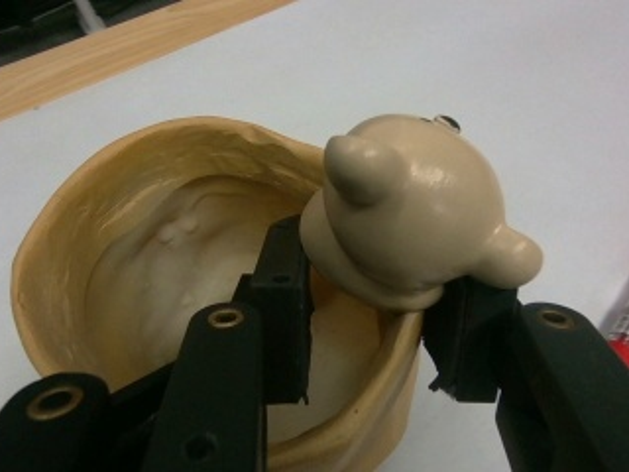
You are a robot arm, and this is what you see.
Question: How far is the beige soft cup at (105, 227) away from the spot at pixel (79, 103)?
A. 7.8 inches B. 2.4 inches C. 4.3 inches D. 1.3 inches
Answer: A.

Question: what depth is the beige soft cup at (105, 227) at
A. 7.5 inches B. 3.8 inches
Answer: B.

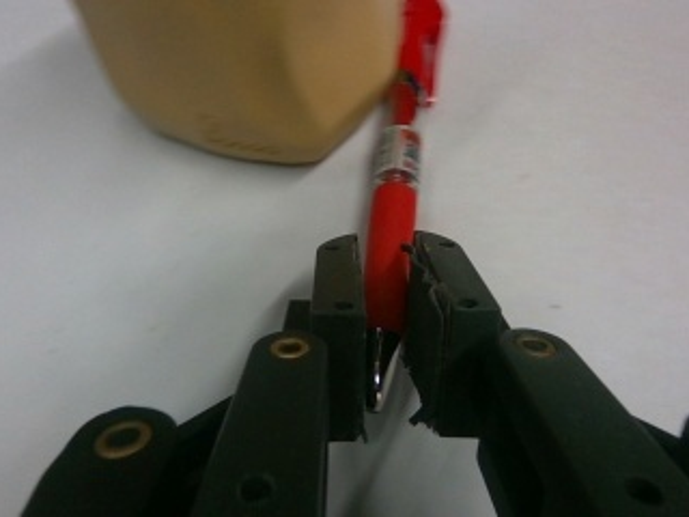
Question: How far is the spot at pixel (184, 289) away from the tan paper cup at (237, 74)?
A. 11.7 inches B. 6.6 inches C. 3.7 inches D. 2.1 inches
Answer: D.

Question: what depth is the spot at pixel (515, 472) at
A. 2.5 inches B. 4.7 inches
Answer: A.

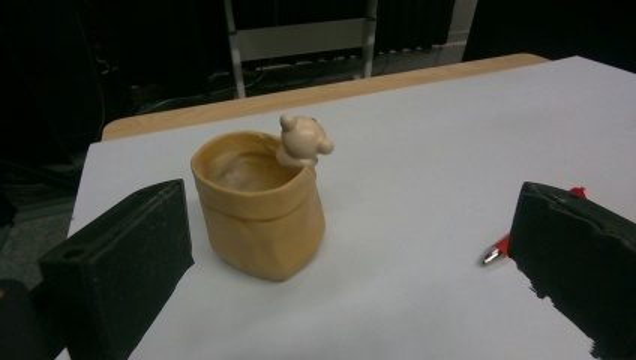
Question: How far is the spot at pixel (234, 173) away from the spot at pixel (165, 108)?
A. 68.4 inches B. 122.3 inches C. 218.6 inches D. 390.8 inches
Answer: A.

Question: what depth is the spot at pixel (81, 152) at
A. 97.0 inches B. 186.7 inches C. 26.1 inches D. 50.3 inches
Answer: D.

